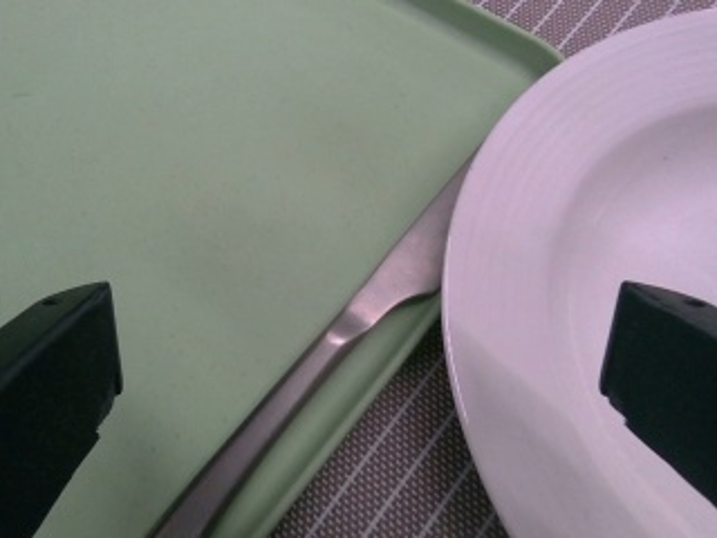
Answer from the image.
Less than 0.09 m from the camera: is that where the metal utensil handle seen at column 283, row 397 is?
No
Camera-to-point column 258, row 514 range?
~0.14 m
Please report the distance between the lens and point column 328, row 465.
~0.15 m
Does point column 476, row 50 lie farther from the camera than point column 680, row 427?
Yes
In terms of distance to the camera, which is greater: point column 346, row 476 or point column 7, row 341?
Point column 346, row 476
Camera-to-point column 442, row 438 range?
~0.16 m
